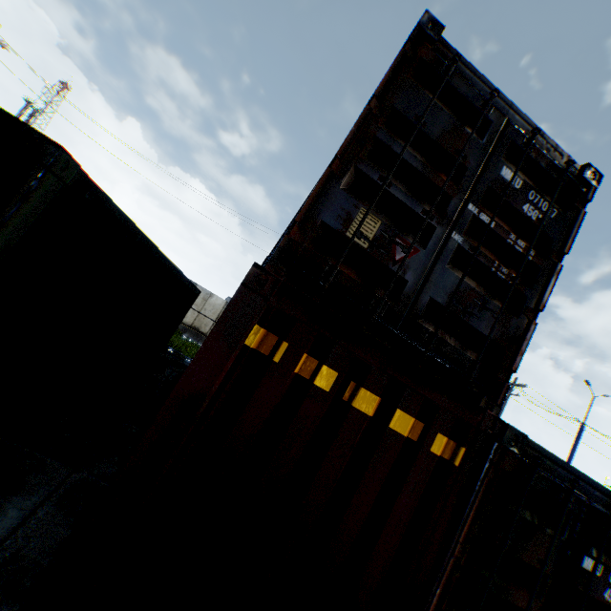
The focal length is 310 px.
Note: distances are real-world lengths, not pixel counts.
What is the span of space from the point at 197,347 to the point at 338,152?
56.0ft

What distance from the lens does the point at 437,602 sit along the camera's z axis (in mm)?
2480

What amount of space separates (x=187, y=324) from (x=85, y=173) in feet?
67.4

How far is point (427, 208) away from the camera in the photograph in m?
2.90

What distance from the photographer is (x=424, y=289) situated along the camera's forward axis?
9.36ft

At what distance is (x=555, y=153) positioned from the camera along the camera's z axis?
3.35 metres

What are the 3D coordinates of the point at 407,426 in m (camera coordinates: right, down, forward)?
(0.83, 0.98, 2.49)

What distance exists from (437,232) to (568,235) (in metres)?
1.60

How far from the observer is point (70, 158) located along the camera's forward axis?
2.25 metres

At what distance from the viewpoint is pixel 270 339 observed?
89.3 inches

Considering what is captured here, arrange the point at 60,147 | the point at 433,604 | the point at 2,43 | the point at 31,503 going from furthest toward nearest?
1. the point at 2,43
2. the point at 31,503
3. the point at 433,604
4. the point at 60,147

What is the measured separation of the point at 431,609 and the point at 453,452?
1.23 metres

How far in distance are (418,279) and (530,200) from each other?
1619 mm

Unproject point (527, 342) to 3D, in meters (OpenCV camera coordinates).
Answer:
(2.22, 0.37, 3.06)

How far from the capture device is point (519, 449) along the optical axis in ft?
8.97

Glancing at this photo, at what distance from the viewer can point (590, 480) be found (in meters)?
3.04

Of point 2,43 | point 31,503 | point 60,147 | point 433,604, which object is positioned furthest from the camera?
point 2,43

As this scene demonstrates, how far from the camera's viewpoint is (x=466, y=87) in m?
3.07

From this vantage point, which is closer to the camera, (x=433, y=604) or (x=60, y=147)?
(x=60, y=147)

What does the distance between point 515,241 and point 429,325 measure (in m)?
1.34

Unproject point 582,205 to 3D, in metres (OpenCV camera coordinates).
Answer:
(3.04, -1.09, 3.35)

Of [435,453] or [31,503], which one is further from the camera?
[31,503]
